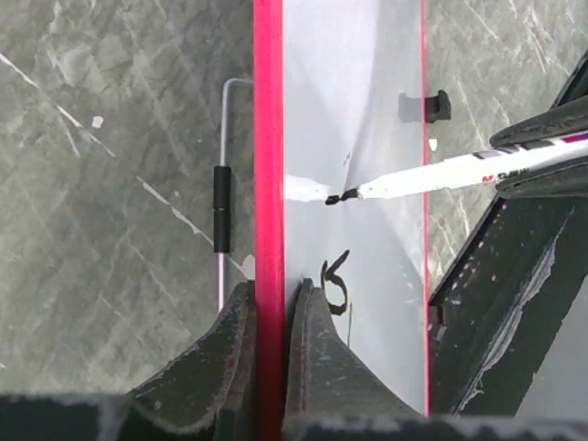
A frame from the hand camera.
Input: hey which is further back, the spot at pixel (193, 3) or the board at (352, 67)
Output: The spot at pixel (193, 3) is further away.
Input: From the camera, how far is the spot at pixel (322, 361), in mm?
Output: 92 millimeters or so.
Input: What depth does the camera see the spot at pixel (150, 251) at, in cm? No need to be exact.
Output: It's about 34 centimeters away.
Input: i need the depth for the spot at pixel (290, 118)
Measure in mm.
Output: Around 139 millimeters.
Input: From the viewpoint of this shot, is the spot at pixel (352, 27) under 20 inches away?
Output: Yes
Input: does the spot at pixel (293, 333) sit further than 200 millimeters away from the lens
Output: No
